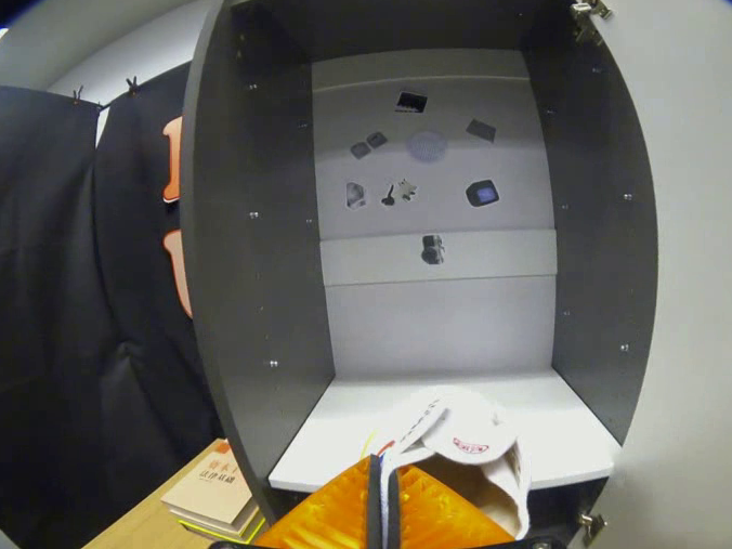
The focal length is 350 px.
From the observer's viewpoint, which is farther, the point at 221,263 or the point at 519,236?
the point at 519,236

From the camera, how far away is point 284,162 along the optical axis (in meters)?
0.406

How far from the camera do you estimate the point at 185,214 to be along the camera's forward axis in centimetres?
23.8

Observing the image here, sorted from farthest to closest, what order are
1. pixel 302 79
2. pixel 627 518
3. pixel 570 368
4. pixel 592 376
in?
pixel 302 79
pixel 570 368
pixel 592 376
pixel 627 518

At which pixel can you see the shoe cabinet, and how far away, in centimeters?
(256, 233), 33.0 centimeters

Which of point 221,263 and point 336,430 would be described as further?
point 336,430

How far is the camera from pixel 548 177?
1.532 ft

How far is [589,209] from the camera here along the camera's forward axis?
1.110 ft

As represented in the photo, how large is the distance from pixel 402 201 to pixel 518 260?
196 mm

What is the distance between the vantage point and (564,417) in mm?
316

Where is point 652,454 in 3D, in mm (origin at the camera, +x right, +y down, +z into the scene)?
(214, 146, 165)

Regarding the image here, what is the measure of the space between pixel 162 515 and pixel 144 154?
1043 millimetres

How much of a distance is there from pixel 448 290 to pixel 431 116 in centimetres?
31.2

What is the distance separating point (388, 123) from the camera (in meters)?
0.510

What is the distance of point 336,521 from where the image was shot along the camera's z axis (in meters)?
0.083

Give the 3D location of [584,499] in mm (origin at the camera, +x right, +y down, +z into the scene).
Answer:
(235, 271, 252)

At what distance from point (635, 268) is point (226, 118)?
0.389 m

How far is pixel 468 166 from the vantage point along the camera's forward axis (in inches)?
19.38
